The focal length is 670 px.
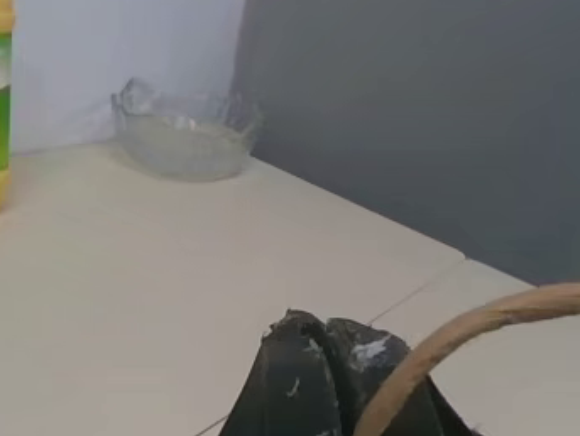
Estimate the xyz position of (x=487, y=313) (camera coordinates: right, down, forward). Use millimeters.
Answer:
(21, 10, 72)

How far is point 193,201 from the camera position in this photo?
65.9 centimetres

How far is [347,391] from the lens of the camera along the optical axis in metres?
0.071

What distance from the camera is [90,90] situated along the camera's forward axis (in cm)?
71.6

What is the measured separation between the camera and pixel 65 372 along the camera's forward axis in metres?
0.373

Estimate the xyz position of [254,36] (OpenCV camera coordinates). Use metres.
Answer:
(-0.046, -0.230, 0.873)

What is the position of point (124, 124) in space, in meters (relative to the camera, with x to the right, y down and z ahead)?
(-0.170, -0.095, 0.690)

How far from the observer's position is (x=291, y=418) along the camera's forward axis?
0.066 meters

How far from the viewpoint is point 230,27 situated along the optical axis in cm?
86.9

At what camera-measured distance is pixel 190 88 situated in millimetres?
848

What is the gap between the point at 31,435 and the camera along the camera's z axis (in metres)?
0.322

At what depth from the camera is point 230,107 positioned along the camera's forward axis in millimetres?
858
